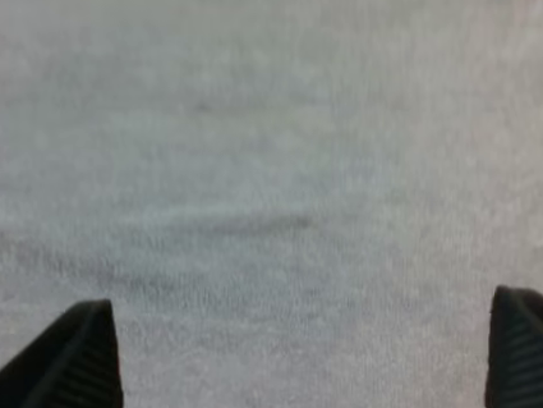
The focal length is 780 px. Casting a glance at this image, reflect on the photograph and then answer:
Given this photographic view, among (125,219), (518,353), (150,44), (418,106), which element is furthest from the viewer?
(150,44)

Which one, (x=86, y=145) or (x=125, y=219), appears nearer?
(x=125, y=219)

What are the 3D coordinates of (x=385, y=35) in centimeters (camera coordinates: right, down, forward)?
(8.6, -12.8, 58.9)

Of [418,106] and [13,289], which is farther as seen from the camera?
[418,106]

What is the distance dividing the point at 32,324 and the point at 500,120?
33.3 cm

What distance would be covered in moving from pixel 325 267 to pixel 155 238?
11.1 cm

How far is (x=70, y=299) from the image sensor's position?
1.563 feet

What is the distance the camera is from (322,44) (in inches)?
23.18

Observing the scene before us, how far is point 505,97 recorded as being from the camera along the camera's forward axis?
0.546 m

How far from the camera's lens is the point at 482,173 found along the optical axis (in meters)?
0.511

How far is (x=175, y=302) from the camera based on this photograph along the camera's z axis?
471 millimetres

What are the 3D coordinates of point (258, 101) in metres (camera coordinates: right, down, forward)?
(-0.009, -0.074, 0.560)

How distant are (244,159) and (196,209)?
0.167ft

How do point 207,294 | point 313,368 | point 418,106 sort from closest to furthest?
point 313,368 → point 207,294 → point 418,106

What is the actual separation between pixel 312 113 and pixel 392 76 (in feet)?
0.221

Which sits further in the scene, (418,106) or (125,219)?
(418,106)

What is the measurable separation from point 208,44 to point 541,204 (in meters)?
0.271

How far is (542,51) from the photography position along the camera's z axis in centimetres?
56.8

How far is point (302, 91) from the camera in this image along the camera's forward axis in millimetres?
563

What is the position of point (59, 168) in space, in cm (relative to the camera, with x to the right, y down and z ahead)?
(-14.7, -2.5, 53.7)

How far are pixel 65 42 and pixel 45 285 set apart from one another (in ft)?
0.718

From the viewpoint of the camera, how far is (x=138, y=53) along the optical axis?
598 mm

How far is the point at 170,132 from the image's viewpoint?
549 millimetres
